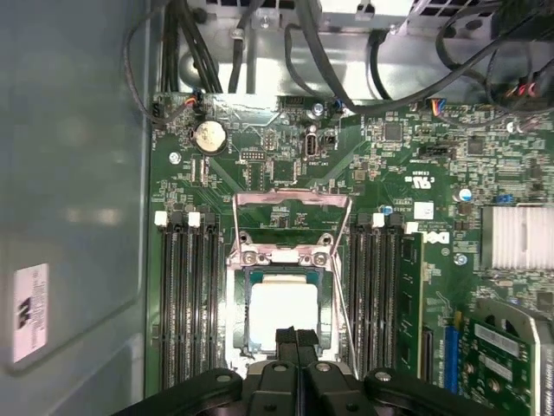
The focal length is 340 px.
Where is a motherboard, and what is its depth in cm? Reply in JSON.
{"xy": [305, 214], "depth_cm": 23.2}
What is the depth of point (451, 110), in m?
0.24
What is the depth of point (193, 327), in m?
0.23
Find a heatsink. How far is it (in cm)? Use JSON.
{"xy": [518, 233], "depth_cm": 22.8}
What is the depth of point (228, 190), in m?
0.23
